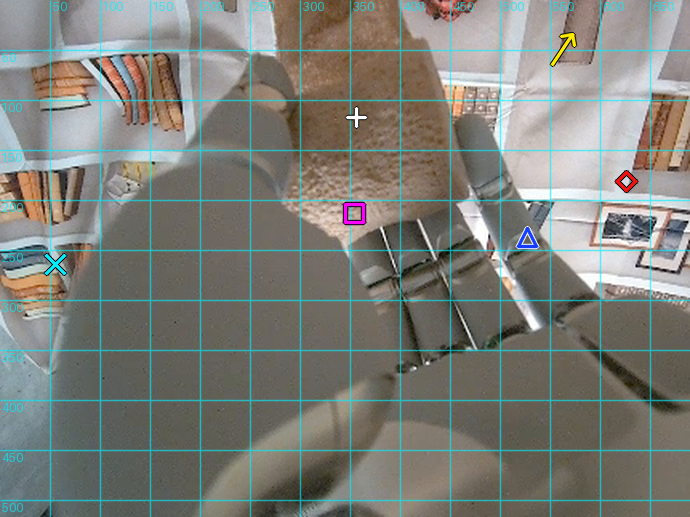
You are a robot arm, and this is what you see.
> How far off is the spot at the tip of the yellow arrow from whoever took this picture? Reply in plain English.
18.5 inches from the camera.
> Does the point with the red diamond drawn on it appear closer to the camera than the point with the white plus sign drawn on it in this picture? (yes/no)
No
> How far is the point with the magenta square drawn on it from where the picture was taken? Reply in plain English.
Roughly 4.9 inches from the viewpoint.
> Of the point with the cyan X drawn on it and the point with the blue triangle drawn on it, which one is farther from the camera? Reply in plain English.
The point with the cyan X drawn on it, by depth.
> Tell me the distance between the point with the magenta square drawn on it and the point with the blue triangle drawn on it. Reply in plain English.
Just about 2.4 inches.
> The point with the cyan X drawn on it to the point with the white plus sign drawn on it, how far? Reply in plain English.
Looks like 36.9 inches.
